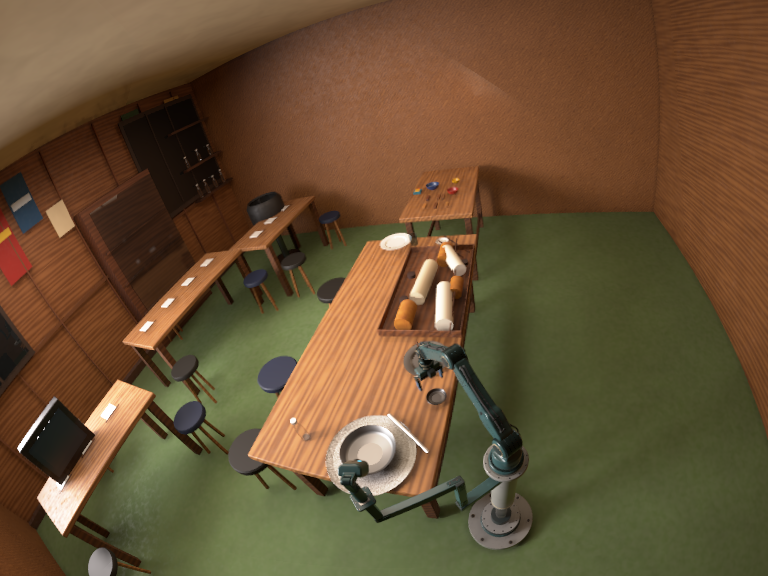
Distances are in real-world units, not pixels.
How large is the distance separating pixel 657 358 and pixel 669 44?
3223mm

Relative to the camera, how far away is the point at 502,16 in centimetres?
298.1

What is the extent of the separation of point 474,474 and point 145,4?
328.1cm

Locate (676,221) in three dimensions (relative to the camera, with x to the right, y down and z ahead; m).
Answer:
(3.369, -0.766, 3.091)

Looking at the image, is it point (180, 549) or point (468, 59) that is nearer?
point (180, 549)

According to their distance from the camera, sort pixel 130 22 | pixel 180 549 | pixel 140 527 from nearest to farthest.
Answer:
1. pixel 130 22
2. pixel 180 549
3. pixel 140 527

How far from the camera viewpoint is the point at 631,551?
126.7 centimetres

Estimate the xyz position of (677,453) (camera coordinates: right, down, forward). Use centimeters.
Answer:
(192.0, 108.3, 159.4)

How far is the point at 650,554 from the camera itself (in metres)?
1.20

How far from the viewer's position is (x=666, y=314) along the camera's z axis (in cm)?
249.6

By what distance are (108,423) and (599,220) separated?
555.3 centimetres

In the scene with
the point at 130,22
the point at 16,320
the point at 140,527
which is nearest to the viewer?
the point at 130,22

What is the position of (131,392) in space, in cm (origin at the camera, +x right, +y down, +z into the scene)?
(-201.9, 83.5, 227.0)

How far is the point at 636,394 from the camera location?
6.751ft

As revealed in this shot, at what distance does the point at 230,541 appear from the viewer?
1.90 meters

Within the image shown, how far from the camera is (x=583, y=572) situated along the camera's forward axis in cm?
129.2

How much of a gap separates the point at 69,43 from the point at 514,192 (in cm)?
466.5

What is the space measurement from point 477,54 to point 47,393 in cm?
612.7

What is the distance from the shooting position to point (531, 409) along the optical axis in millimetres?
2274

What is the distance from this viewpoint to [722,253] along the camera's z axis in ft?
7.05

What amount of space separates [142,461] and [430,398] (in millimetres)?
2912

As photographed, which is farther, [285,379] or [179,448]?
[179,448]

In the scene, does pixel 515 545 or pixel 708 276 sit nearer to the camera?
pixel 515 545
